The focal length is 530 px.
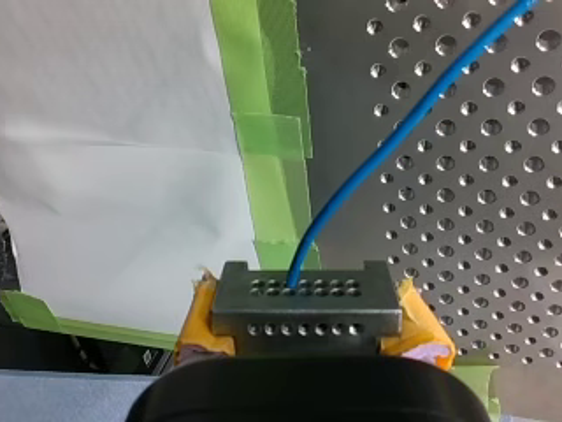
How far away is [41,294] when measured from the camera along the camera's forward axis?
19.63 inches

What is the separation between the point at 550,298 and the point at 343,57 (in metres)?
0.181

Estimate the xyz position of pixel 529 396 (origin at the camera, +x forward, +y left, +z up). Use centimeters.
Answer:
(35.8, -17.1, -12.8)

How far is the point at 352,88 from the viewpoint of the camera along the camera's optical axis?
0.255 metres

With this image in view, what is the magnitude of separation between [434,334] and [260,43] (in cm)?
18.5

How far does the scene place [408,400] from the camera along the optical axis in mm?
75

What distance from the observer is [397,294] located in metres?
0.115

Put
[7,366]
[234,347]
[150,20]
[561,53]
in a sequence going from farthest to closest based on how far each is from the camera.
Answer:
[7,366] > [150,20] > [561,53] > [234,347]

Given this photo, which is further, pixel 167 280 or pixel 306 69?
pixel 167 280

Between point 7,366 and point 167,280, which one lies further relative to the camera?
point 7,366

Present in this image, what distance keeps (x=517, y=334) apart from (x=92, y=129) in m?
0.297

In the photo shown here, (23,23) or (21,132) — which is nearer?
(23,23)

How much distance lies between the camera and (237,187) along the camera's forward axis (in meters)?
0.321

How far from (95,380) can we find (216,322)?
0.403m

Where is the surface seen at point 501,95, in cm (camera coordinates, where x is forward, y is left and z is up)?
(23.4, -9.8, 5.1)

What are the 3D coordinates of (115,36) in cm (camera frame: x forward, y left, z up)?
(28.8, 8.8, 9.3)

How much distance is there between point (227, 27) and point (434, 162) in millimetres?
121

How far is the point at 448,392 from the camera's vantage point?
7.8 cm

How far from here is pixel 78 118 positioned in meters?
0.344

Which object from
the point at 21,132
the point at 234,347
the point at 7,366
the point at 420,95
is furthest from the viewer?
the point at 7,366

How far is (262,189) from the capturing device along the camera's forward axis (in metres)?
0.314

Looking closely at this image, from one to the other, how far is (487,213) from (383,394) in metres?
0.222

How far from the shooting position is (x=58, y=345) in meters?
0.828
